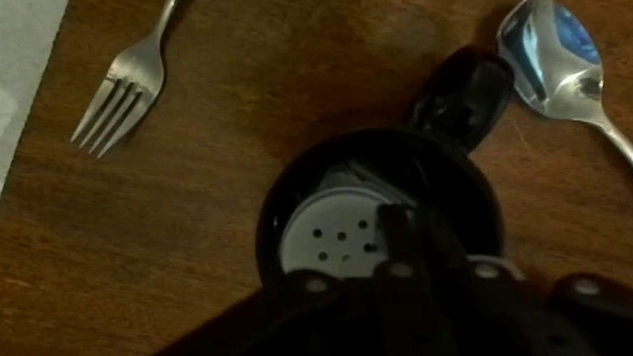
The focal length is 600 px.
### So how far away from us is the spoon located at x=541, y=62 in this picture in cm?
26.1 centimetres

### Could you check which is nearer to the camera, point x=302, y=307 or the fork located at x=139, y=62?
point x=302, y=307

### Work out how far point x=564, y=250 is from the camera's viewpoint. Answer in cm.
29.3 centimetres

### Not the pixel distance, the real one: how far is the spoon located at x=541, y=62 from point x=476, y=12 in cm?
3.8 centimetres

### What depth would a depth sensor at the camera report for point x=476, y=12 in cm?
27.6 centimetres

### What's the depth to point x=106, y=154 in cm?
28.4 centimetres

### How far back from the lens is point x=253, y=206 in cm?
29.0 centimetres

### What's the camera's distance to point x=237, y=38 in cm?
27.6 centimetres

